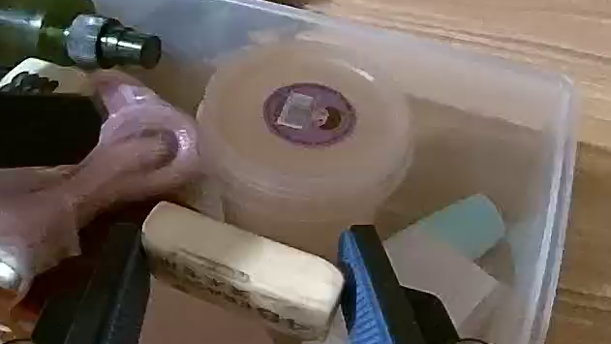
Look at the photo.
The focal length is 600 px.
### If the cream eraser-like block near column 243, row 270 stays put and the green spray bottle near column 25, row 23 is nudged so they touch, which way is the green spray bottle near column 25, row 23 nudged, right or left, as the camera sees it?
Right.

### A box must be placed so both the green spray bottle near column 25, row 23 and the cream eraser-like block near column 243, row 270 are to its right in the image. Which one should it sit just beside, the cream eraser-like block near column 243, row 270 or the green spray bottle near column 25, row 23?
The green spray bottle.

